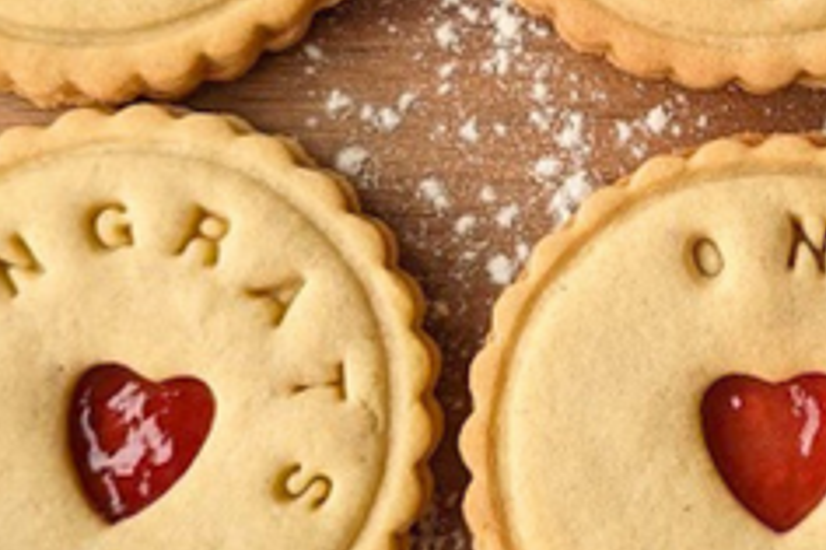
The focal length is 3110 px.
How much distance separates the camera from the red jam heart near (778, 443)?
0.33 meters
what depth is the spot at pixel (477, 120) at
0.34 meters
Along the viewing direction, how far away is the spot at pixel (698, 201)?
0.34 meters
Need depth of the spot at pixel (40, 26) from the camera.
0.34 meters
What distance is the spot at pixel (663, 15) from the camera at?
0.34 meters
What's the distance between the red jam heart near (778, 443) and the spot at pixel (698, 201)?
0.03 meters
